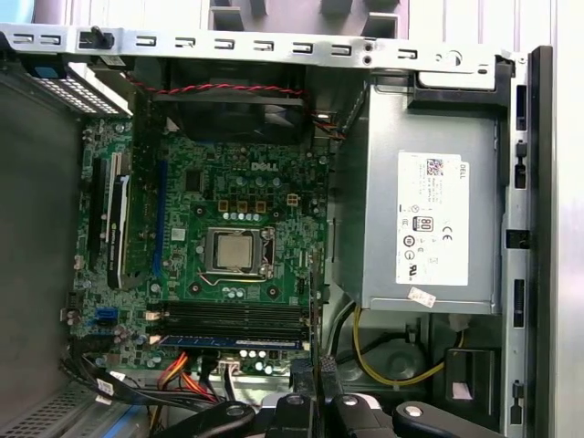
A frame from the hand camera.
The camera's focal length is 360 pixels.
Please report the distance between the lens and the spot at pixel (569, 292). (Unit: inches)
approximately 7.7in

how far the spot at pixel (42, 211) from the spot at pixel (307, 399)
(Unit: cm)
approximately 30.1cm

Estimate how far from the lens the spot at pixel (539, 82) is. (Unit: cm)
approximately 20.3cm

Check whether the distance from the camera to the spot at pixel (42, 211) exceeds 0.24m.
yes

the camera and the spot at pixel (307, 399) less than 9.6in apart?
yes

